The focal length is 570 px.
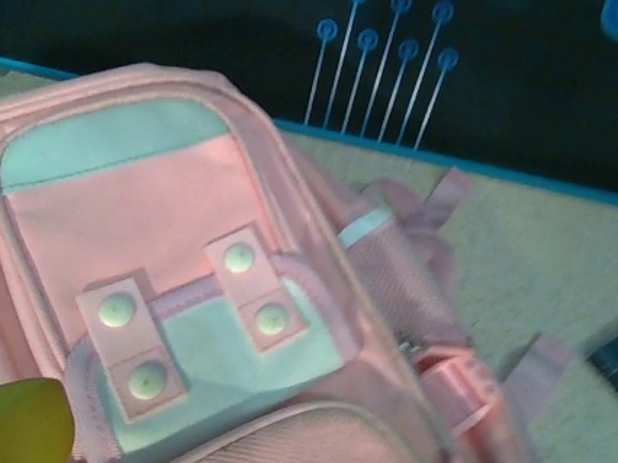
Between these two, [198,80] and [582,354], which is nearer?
[198,80]

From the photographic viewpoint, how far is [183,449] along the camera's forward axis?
0.226m

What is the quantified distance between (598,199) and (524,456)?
37.7 centimetres

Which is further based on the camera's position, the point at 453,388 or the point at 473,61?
the point at 473,61

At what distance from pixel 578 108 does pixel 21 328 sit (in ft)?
1.599

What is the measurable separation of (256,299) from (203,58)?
1.056ft

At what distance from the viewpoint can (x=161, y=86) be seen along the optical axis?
298mm

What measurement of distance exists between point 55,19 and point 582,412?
1.713ft

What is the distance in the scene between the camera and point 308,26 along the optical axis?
1.597ft

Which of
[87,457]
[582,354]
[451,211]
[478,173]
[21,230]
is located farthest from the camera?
[478,173]

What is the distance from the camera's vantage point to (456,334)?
296 millimetres

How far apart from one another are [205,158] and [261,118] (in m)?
0.042

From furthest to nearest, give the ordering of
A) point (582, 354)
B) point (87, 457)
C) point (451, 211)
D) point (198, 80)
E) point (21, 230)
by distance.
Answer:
point (451, 211) → point (582, 354) → point (198, 80) → point (21, 230) → point (87, 457)

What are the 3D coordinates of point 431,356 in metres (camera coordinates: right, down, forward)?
(0.061, 0.062, 0.281)

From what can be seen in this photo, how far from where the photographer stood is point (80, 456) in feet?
0.713

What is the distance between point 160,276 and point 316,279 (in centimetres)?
7.3

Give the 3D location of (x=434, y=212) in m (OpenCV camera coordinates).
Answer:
(0.104, -0.016, 0.463)

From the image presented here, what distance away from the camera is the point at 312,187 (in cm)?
32.6

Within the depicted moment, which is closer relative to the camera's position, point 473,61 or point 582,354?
point 582,354

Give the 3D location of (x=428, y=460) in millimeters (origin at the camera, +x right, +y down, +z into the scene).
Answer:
(50, 96, 237)

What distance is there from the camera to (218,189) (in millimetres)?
288

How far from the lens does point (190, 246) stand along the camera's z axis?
0.903 feet

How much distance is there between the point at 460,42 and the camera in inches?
19.01
